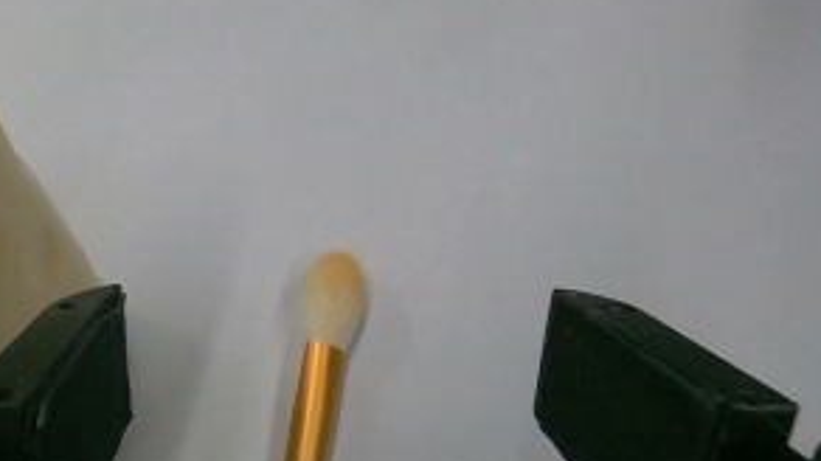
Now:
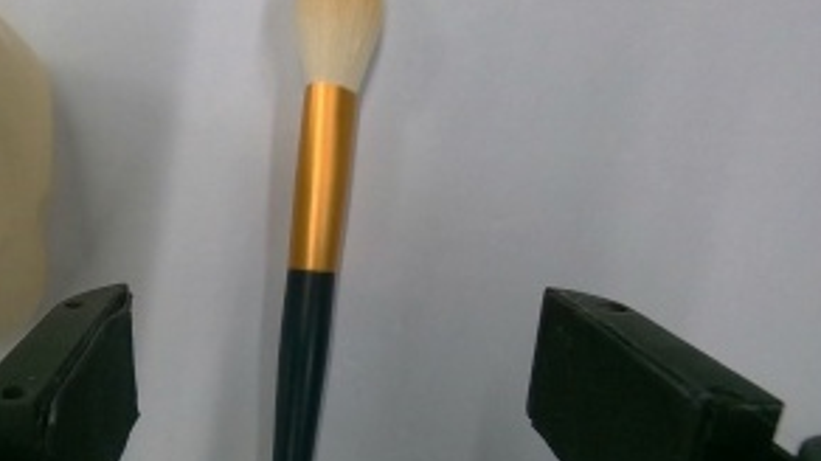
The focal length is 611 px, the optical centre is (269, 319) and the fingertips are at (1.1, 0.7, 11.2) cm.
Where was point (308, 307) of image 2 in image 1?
out of view
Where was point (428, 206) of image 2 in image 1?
[400, 445]
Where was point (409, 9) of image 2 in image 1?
[387, 302]
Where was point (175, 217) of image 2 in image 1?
[194, 432]
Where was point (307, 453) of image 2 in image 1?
out of view
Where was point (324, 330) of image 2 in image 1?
out of view
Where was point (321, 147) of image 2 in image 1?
[315, 387]
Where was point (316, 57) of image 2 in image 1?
[315, 323]
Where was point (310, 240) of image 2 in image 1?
[301, 457]
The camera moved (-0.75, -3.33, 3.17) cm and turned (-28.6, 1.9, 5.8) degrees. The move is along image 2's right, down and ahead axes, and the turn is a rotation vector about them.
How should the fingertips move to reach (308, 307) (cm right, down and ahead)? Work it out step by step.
Same point in image 1: out of view, so can't triangulate
Estimated depth ~ 15.6 cm
Right of the camera = (x - centre x) * depth / focal length = (308 - 269) * 15.6 / 611 = 1.0 cm
Down from the camera = (y - centre y) * depth / focal length = (307 - 319) * 15.6 / 611 = -0.3 cm
Offset = (right, down, depth) - fingertips = (1.0, -0.3, 15.6) - (1.1, 0.7, 11.2) = (-0.1, -1.0, 4.4) cm
Is that point where the fingertips would close? no
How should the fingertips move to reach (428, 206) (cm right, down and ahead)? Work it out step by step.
Same point in image 1: (400, 445)
Lens distortion: small
Without the rotation = (400, 445) rotated by (28.6, -1.9, -5.8) degrees = (378, 120)
Shift in y = 120 - 206 = -86 px
Pixels from centre = 120 - 319 = -199 px
Depth = (focal length * move down - pixels from centre * move ahead) / shift = (611 * (-3.33) - (-199) * 3.17) / (-86) = (-2034.63 - (-630.83)) / (-86) = -1403.8 / (-86) = 16.3 cm
Right of the camera = (x - centre x) * depth / focal length = (428 - 269) * 16.3 / 611 = 4.2 cm
Down from the camera = (y - centre y) * depth / focal length = (206 - 319) * 16.3 / 611 = -3.0 cm
Offset = (right, down, depth) - fingertips = (4.2, -3.0, 16.3) - (1.1, 0.7, 11.2) = (3.1, -3.7, 5.1) cm
Is that point where the fingertips would close? no
